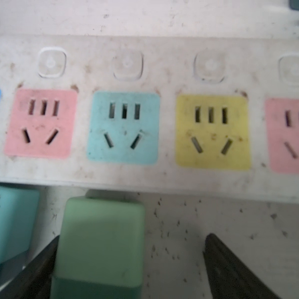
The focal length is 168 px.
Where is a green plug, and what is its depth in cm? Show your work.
Position in the image: (99, 246)
Edges: (57, 247), (143, 250)
Size in the image = √((143 - 57)² + (250 - 247)²) = 86 px
Actual size ≈ 3.9 cm
Depth = focal length · actual size / size in the image = 168 · 3.9 / 86 = 7.6 cm
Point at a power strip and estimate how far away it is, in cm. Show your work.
Position in the image: (130, 178)
Edges: (138, 191), (140, 37)
Size in the image = √((140 - 138)² + (191 - 37)²) = 154 px
Actual size ≈ 7.5 cm
Depth = focal length · actual size / size in the image = 168 · 7.5 / 154 = 8.2 cm
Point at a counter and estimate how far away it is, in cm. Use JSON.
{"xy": [260, 246], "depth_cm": 9.6}
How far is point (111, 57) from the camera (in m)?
0.089
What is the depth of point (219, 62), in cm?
8.4
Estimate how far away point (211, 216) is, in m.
0.100
